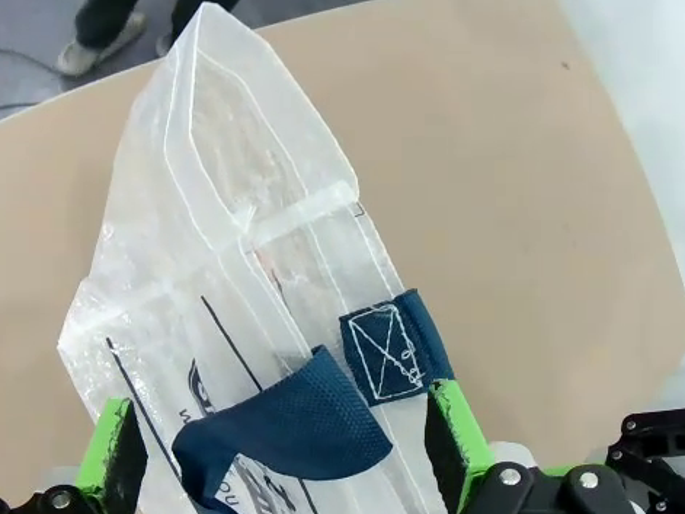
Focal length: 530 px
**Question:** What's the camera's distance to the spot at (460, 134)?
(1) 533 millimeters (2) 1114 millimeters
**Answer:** 1

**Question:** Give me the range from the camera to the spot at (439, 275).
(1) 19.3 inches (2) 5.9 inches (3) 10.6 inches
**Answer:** 1

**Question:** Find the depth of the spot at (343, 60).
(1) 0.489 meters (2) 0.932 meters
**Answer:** 1

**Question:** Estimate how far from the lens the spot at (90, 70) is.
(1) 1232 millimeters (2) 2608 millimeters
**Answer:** 1

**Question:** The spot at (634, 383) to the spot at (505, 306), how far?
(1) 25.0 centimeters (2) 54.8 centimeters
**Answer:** 1

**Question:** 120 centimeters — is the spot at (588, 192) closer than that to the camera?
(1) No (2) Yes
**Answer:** 2

